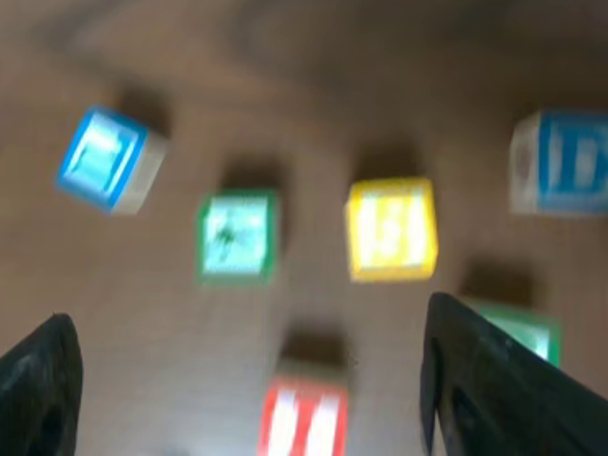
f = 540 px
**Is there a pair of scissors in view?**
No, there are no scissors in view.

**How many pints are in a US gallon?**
There are eight pints in a US gallon.

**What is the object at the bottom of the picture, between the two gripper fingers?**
It is a red block with shiny white reflections on it.

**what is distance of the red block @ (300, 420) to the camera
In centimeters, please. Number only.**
19.5

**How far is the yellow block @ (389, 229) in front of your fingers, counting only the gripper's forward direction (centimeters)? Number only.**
9.8

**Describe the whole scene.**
Several small colored blocks are spread out on a dark brown surface, seen from above. They include blue, green, yellow and red ones, and the picture is rather blurry. Two black gripper fingers reach in from the lower left and lower right corners.

